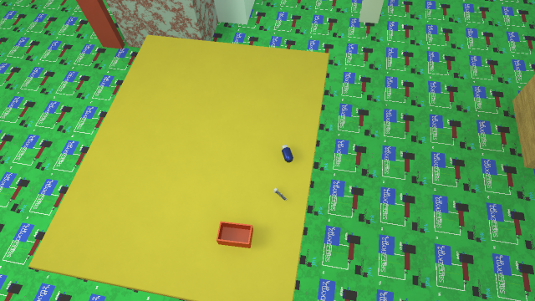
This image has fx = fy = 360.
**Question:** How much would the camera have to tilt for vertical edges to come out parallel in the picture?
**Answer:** 59 degrees

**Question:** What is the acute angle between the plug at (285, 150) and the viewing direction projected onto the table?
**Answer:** 11 degrees

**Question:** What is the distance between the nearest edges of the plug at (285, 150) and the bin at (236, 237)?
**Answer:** 0.200 meters

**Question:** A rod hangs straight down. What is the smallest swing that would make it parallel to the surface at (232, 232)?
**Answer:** 88 degrees

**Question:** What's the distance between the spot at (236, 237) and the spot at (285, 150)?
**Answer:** 0.259 meters

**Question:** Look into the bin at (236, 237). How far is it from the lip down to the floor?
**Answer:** 0.030 meters

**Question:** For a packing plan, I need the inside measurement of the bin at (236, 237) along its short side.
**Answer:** 0.040 meters

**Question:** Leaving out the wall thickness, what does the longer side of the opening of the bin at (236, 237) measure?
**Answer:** 0.071 meters

